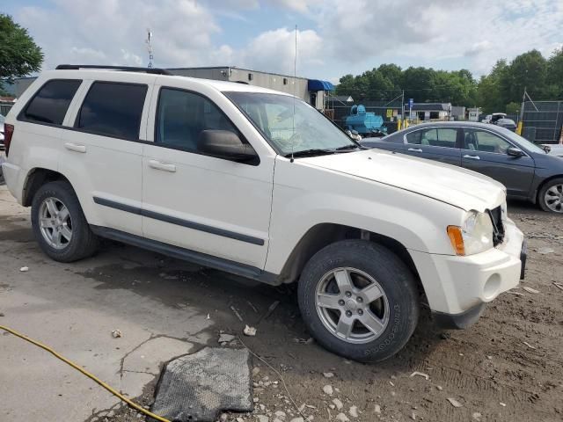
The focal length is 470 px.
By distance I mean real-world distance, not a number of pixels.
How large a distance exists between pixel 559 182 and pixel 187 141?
6.89 m

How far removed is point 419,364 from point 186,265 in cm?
257

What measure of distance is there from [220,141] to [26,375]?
6.27 feet

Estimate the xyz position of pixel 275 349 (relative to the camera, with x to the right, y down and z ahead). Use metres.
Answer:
(-0.04, 0.98, 3.32)

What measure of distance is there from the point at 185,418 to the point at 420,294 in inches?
68.3

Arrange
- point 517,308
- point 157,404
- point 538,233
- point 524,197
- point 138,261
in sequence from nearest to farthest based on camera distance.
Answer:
point 157,404, point 517,308, point 138,261, point 538,233, point 524,197

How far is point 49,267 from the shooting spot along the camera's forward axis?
4.61 metres

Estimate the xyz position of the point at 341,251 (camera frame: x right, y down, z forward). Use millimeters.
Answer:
(404, 269, 3135)

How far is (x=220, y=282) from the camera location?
4.45 metres

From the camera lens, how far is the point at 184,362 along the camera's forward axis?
3.04 metres

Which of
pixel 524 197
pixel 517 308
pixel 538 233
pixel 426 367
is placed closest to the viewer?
pixel 426 367

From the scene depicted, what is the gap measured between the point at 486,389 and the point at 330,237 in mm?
1419

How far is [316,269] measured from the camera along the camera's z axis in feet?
10.6

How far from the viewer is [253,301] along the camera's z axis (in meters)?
4.07

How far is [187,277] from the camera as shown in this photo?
455cm

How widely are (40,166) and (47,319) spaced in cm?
171

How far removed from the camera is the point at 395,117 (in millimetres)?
29328

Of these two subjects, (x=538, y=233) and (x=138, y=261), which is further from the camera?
(x=538, y=233)

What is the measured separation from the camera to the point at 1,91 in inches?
1189

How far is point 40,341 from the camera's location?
321cm

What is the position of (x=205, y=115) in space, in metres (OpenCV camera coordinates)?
(-0.61, -0.76, 3.74)

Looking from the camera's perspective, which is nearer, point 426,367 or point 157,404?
point 157,404
